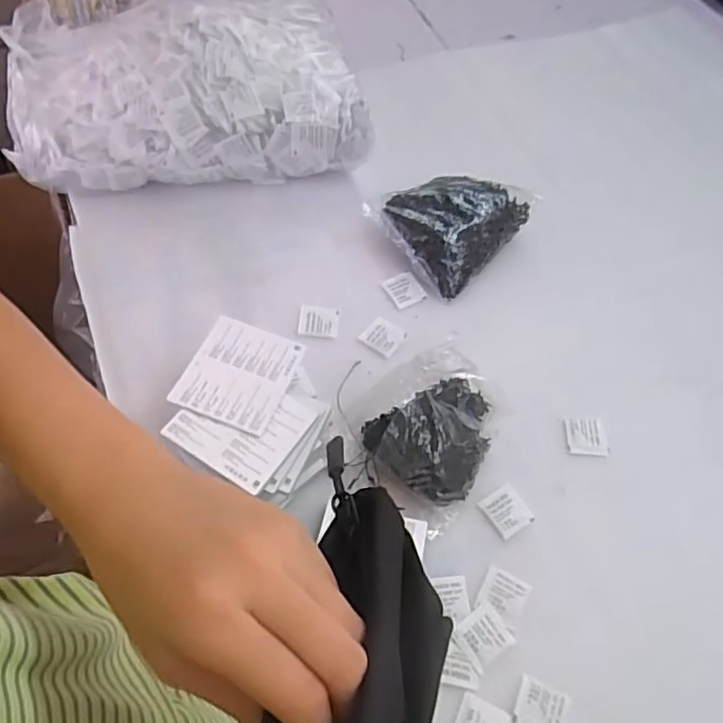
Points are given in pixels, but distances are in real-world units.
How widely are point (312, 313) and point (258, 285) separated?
72 mm

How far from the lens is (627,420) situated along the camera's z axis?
24.96 inches

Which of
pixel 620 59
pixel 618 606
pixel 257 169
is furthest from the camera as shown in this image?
pixel 620 59

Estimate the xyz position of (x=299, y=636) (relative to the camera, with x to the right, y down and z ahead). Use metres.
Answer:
(-0.020, 0.087, 0.196)

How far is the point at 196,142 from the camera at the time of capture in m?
0.701

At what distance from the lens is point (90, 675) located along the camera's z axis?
272mm

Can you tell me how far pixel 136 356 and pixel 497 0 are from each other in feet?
4.124

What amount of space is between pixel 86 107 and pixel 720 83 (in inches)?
37.96

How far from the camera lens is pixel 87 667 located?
0.893ft

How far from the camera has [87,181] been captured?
71.6 centimetres

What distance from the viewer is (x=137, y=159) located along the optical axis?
2.300 ft

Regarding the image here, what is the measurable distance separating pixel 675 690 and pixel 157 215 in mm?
714

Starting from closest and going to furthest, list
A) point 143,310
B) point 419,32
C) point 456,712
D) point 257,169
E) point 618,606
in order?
point 456,712, point 618,606, point 143,310, point 257,169, point 419,32

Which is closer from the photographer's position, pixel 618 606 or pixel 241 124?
pixel 618 606

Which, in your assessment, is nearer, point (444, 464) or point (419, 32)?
point (444, 464)

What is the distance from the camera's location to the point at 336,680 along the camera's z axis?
7.70 inches

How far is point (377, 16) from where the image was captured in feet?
4.022

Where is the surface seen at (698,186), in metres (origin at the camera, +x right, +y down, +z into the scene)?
(0.513, -0.267, 0.943)

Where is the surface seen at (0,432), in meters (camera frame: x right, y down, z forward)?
(-0.159, 0.031, 0.272)

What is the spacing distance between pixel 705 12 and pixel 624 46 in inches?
7.35

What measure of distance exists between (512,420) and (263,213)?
0.385 metres

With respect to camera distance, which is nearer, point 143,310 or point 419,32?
point 143,310

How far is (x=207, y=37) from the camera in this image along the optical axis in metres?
0.740
